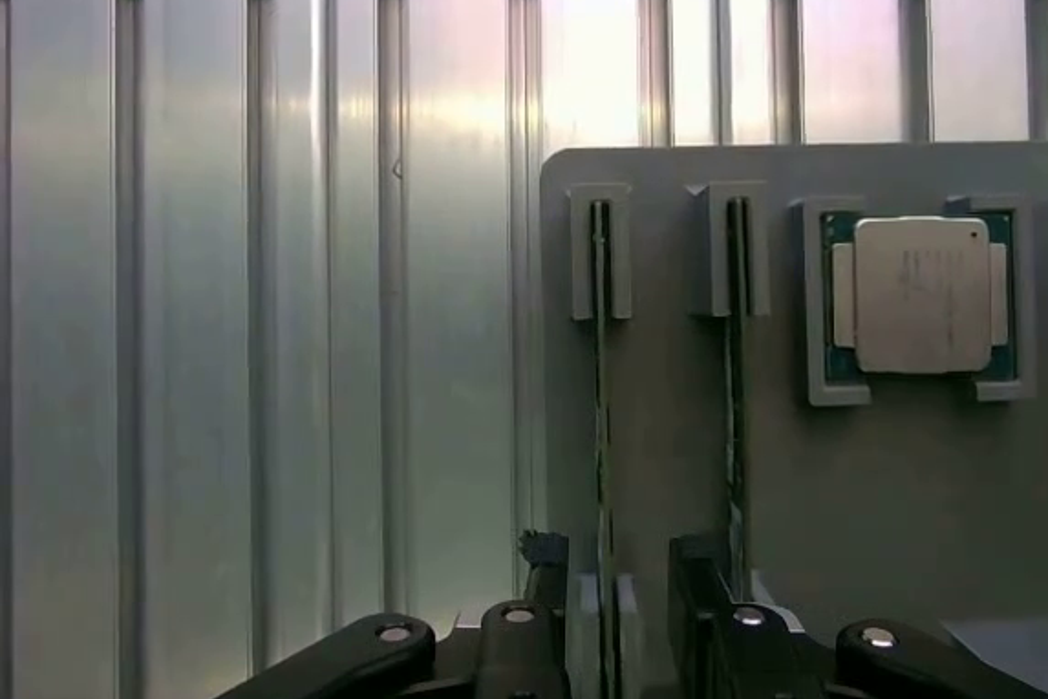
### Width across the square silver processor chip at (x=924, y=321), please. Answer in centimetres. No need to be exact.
4 centimetres

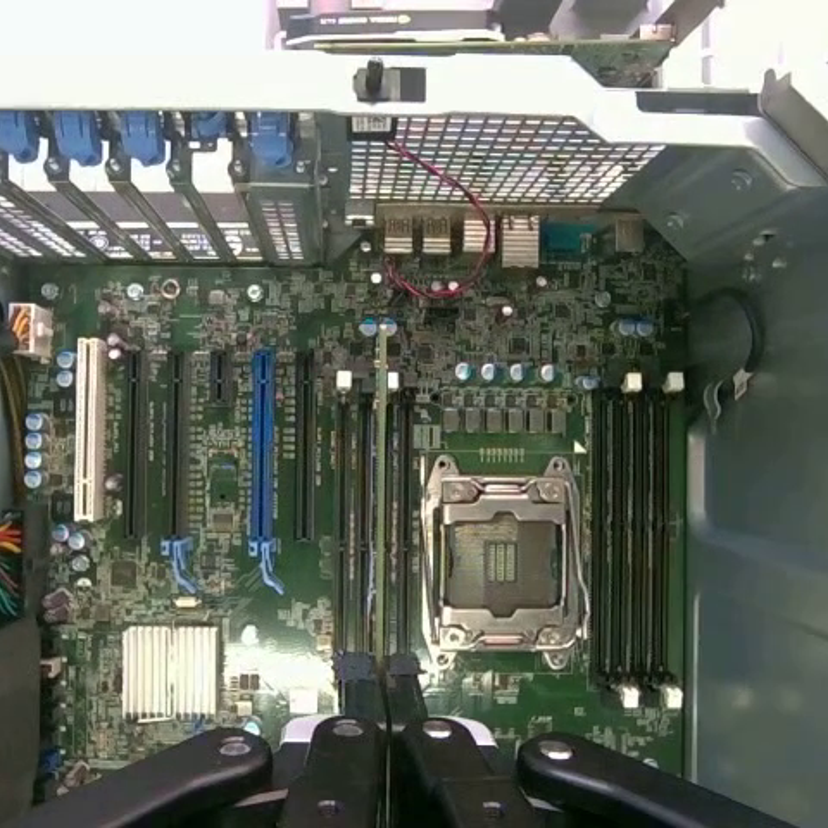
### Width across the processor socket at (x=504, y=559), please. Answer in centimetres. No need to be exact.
8 centimetres

